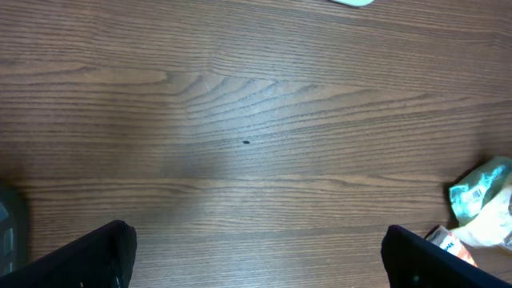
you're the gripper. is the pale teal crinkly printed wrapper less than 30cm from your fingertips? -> No.
